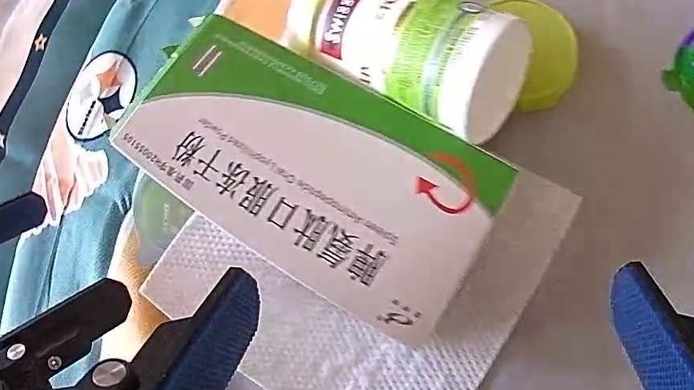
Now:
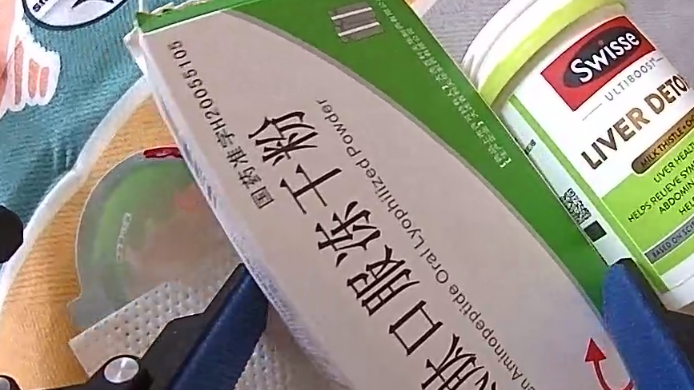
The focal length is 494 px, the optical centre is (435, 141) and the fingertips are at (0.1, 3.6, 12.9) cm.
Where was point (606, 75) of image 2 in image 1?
[349, 12]
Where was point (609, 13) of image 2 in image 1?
out of view
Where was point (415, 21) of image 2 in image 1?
[252, 36]
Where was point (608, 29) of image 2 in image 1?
out of view
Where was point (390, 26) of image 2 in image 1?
[229, 49]
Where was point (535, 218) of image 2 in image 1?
[353, 114]
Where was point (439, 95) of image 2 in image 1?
[269, 73]
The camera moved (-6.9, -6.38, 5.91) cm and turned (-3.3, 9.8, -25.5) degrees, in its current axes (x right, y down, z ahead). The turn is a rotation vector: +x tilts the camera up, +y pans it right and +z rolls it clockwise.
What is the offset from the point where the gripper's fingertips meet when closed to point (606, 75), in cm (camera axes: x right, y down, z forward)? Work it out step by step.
Same point in image 1: (349, 12)
Lens distortion: small
Corrected for the turn = (349, 12) rotated by (3.3, -9.8, 25.5) degrees = (334, -68)
Disparity in x = 334 - 606 = -272 px
Pixels from centre = 334 - 435 = -101 px
Depth = (focal length · move right - pixels from centre · move ahead) / disparity = (494 · (-6.9) - (-101) · 5.91) / (-272) = (-3408.6 - (-596.91)) / (-272) = -2811.69 / (-272) = 10.3 cm
Right of the camera = (x - centre x) · depth / focal length = (606 - 435) · 10.3 / 494 = 3.6 cm
Down from the camera = (y - centre y) · depth / focal length = (75 - 141) · 10.3 / 494 = -1.4 cm
Offset = (right, down, depth) - fingertips = (3.6, -1.4, 10.3) - (0.1, 3.6, 12.9) = (3.5, -5.0, -2.6) cm
Between the fingers? no
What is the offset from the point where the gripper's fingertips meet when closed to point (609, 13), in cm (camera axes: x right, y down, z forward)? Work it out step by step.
Same point in image 1: out of view, so can't triangulate
Depth by eye ≈ 11.8 cm
Right of the camera ≈ 4.5 cm
Down from the camera ≈ -3.3 cm
Offset = (right, down, depth) - fingertips = (4.5, -3.3, 11.8) - (0.1, 3.6, 12.9) = (4.4, -6.9, -1.1) cm
Between the fingers? no
